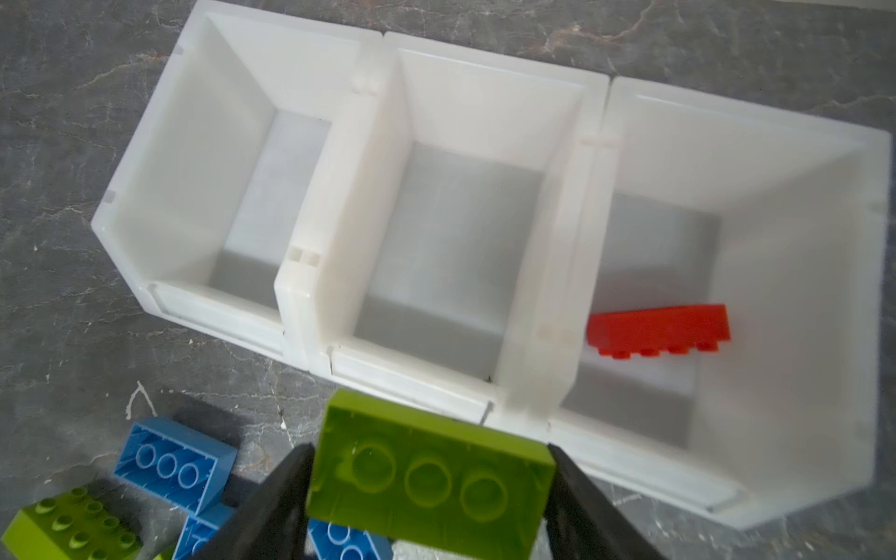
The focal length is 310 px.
**Question:** If the arm is centered on the lime green brick at pixel 426,461 and needs to be centered on the red brick at pixel 659,327, does it move left or right in the camera view?
**Answer:** Right

**Question:** If a tool must reach the red brick at pixel 659,327 from the side not facing the lime green brick at pixel 426,461, is that right or left, from the camera's view?
**Answer:** Right

